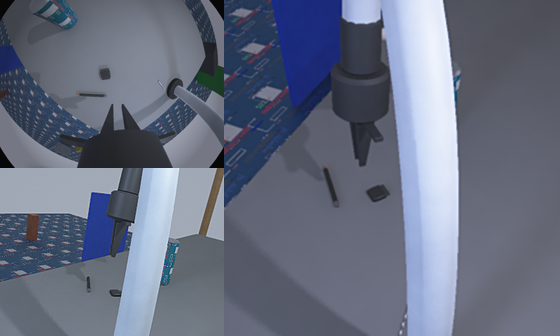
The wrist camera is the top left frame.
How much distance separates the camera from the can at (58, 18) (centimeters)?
about 8.8 cm
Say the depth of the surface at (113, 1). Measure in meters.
about 0.141 m
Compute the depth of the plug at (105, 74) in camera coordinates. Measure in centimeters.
about 21.0 cm
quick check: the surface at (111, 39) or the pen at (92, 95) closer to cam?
the surface at (111, 39)
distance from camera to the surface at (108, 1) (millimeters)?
about 140 mm
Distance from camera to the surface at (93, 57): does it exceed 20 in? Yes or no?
no
